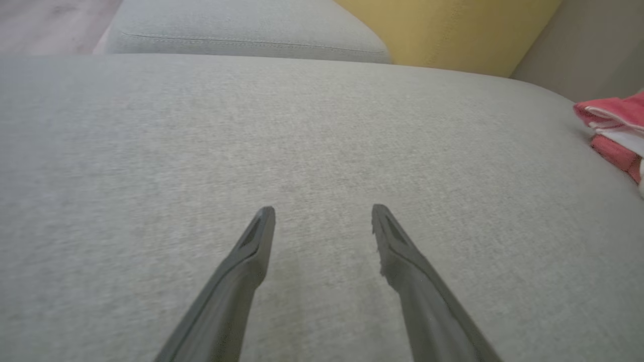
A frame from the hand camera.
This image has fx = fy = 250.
**Question:** What is the depth value of the surface at (150, 38)? Use centimeters. Number only.
**Answer:** 37.0

**Question:** What is the depth value of the surface at (241, 53)? Use centimeters. Number only.
**Answer:** 43.5

**Question:** What is the depth value of the surface at (54, 159)? Use centimeters. Number only.
**Answer:** 12.3

**Question:** What is the depth value of the surface at (587, 47)? Use centimeters. Number only.
**Answer:** 47.0

